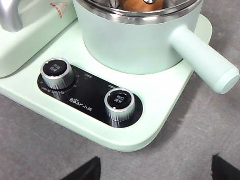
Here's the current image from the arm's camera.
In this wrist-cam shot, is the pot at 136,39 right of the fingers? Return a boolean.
False

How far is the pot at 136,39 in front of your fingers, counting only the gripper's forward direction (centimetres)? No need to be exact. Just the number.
16

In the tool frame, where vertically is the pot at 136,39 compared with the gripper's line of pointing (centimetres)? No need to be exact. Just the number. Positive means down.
-5

